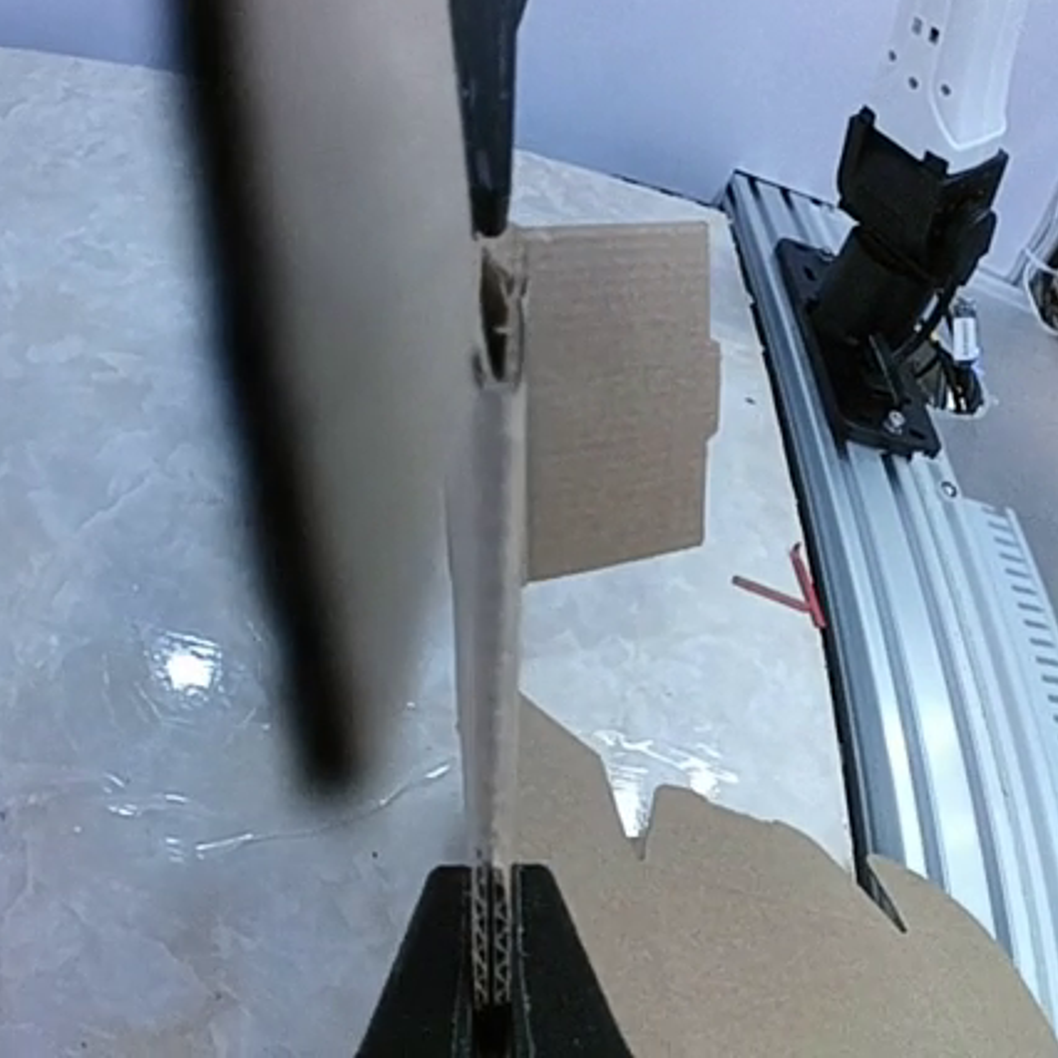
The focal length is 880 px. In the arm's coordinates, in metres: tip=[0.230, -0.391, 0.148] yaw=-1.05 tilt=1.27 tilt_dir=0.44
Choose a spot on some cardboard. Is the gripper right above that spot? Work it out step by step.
Cardboard: at (624, 361)
Where the gripper would land: (362, 1051)
Offset right in the image ≈ 0.050 m
Offset up in the image ≈ 0.156 m
Image right, in the arm's axes = (cos(yaw), sin(yaw)) = (cos(-1.05), sin(-1.05)) = (0.498, -0.867)
Image up, in the arm's axes = (-sin(yaw), cos(yaw)) = (0.867, 0.498)
Move = offset right · image right + offset up · image up = 0.050 · (0.498, -0.867) + 0.156 · (0.867, 0.498) = (0.160, 0.034) m
Goal = tip + move = (0.230, -0.391) + (0.160, 0.034) = (0.390, -0.357) m
Length of the move = √(0.160² + 0.034²) = 0.164 m
Lined up (within 0.02 m)? 0.164 ≥ 0.02, so no
